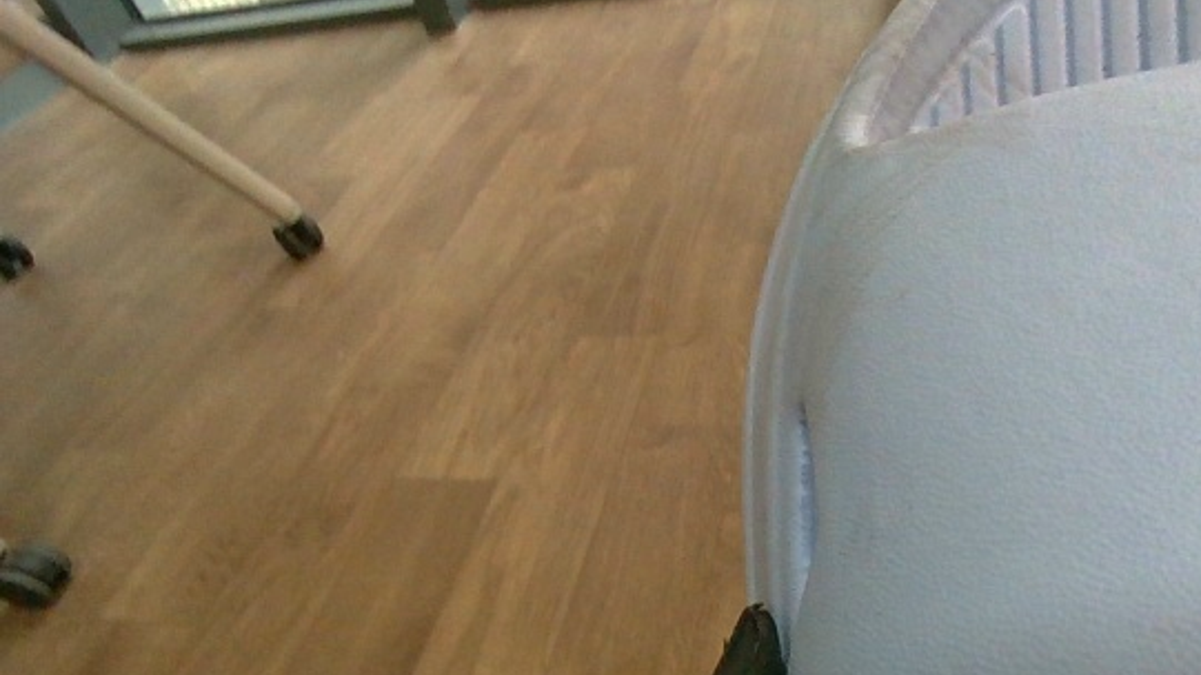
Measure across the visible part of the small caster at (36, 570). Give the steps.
Real size ~ 5.6 cm
Endpoints: (36, 545), (36, 607)
Apparent size = 607 - 545 = 62 px
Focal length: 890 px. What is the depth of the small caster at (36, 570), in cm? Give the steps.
Depth = focal length * real size / apparent size = 890 * 5.6 / 62 = 80.4 cm
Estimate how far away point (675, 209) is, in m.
1.01
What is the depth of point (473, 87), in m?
1.38
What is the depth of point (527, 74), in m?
1.38
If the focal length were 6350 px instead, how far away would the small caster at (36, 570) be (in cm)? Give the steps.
Depth = focal length * real size / apparent size = 6350 * 5.6 / 62 = 573.5 cm
